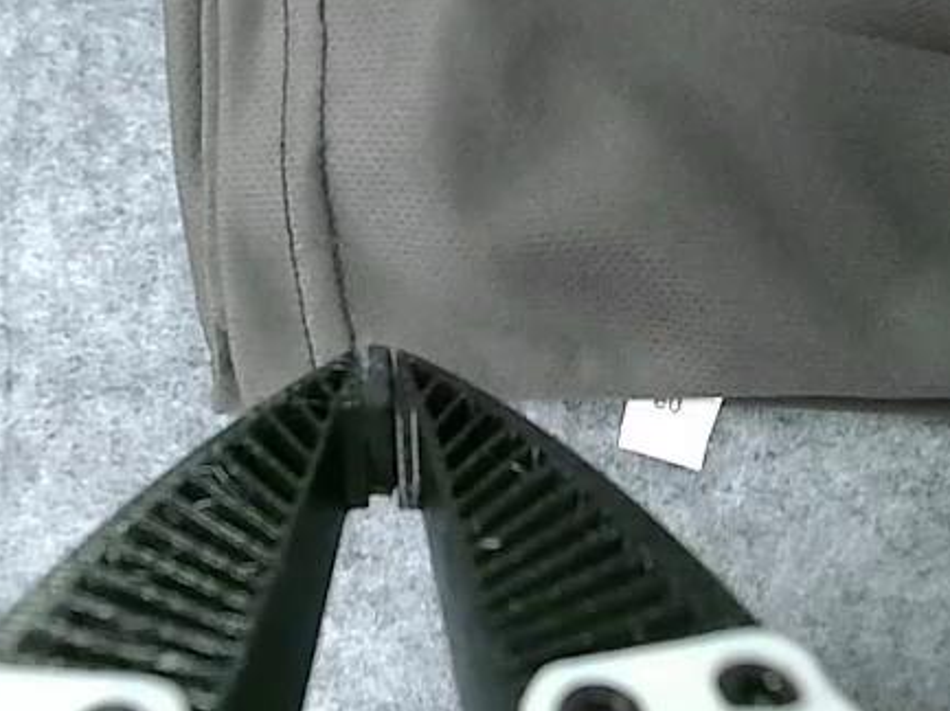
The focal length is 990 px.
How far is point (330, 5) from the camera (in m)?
0.159
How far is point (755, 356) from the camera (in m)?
0.163
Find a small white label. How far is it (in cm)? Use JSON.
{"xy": [670, 431], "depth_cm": 16.9}
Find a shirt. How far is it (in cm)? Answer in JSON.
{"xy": [676, 73], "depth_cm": 15.7}
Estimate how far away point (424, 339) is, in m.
0.158
